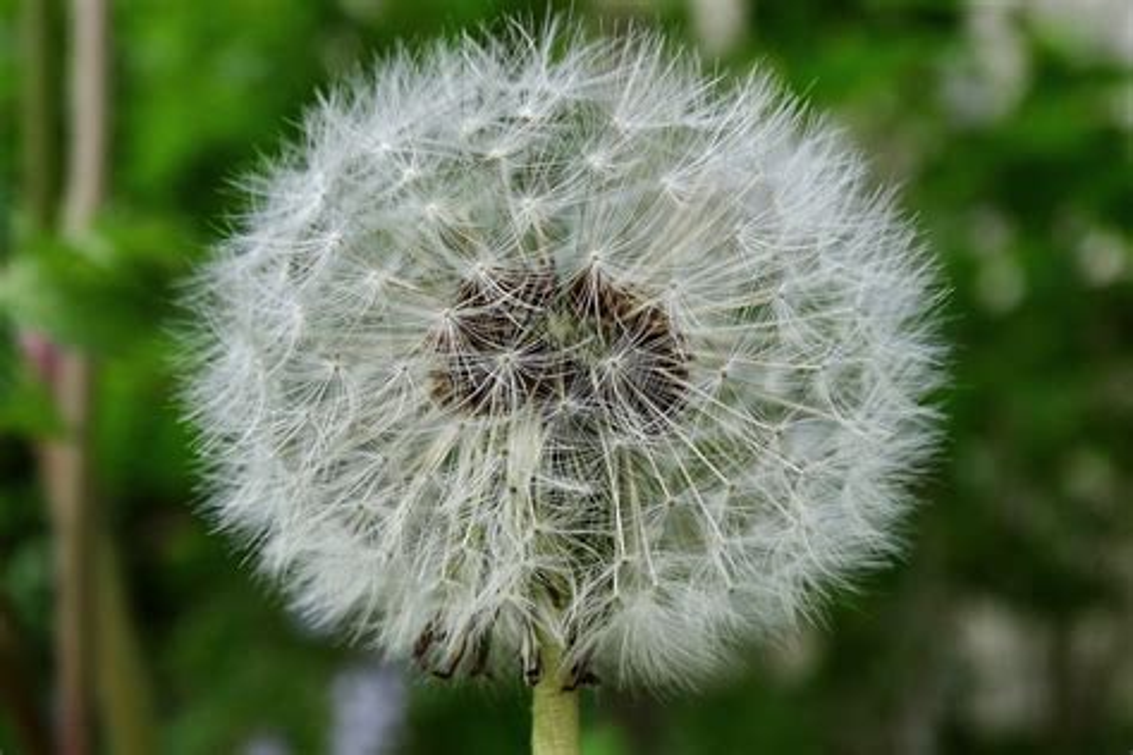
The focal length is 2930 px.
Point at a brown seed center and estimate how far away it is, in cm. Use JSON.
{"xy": [560, 350], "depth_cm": 17.1}
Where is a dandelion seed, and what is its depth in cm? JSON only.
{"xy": [567, 359], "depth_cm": 17.2}
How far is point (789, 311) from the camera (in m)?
0.180
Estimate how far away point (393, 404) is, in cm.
17.5
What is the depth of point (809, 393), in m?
0.181
